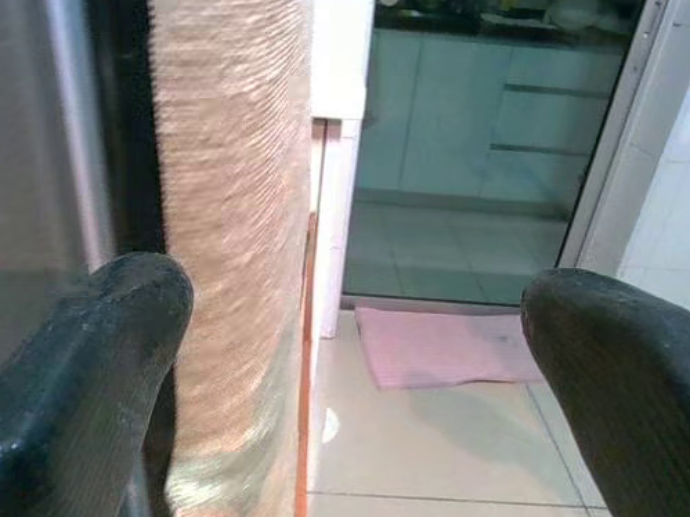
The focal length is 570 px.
Operator: From this vantage point, how far off is the surface at (114, 387) (cm)? Answer in JSON.
Robot: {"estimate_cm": 7}
Operator: Next: depth of the surface at (668, 266) minus depth of the surface at (419, 510). [cm] Answer in JSON.
Robot: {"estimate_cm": 22}
Operator: Say which is nearer to the lens: the surface at (635, 162) or the surface at (589, 393). Answer in JSON.
Robot: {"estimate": "surface at (589, 393)"}
